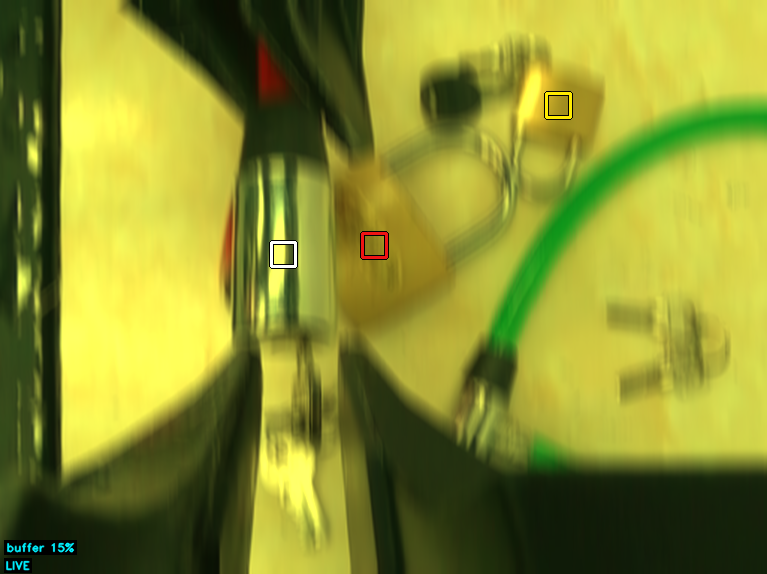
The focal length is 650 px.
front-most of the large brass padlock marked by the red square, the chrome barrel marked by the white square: The chrome barrel.
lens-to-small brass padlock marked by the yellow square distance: 29 centimeters.
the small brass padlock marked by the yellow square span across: 4 centimeters.
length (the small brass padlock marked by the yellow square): 6 centimeters.
